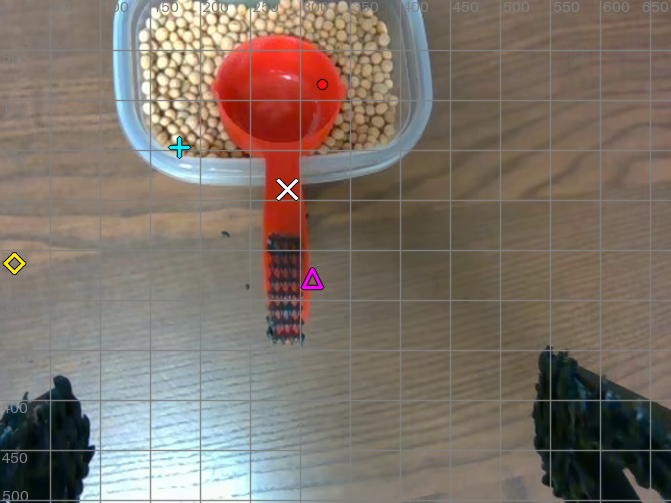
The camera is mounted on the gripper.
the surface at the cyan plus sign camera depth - 22.6 centimeters.
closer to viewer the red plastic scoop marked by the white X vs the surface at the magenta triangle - The red plastic scoop marked by the white X.
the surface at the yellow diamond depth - 25.5 centimeters.
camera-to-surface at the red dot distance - 23.8 centimeters.
